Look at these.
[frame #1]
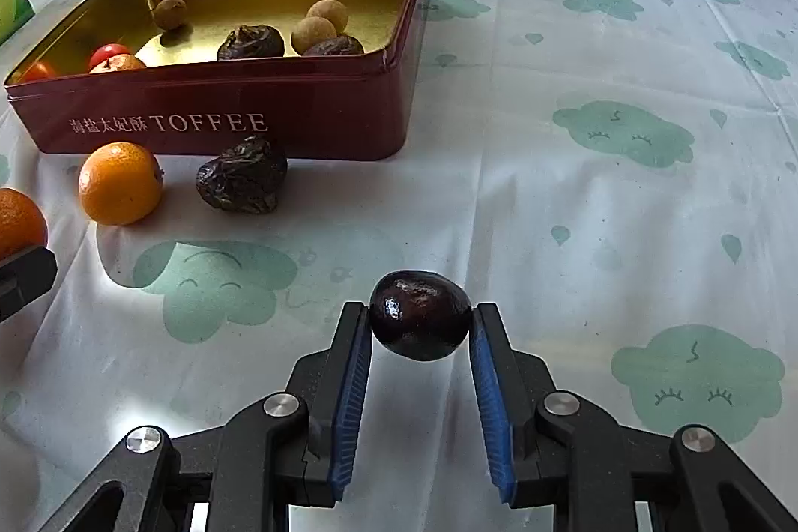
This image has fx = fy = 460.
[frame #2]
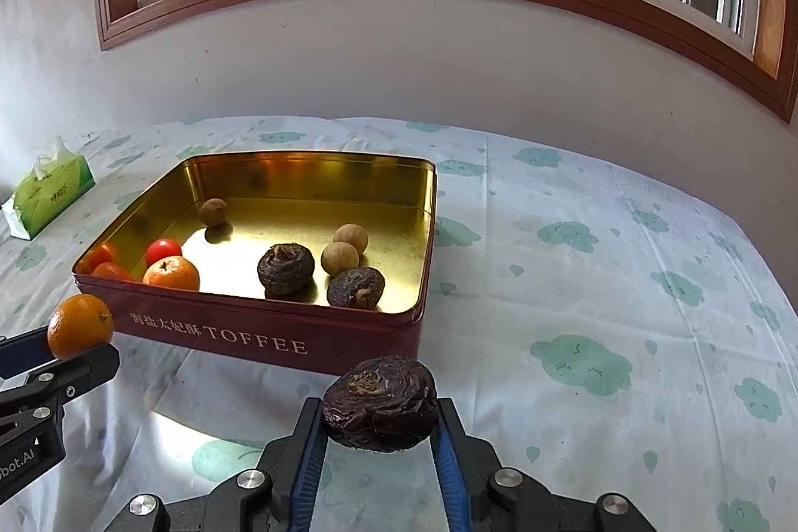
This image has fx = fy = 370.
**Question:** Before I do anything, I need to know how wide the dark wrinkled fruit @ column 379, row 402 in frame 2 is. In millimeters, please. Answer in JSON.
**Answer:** {"answer_mm": 36}

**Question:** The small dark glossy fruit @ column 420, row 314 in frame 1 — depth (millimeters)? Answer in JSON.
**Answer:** {"answer_mm": 110}

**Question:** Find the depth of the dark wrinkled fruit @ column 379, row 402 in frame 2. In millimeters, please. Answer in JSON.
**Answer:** {"answer_mm": 106}

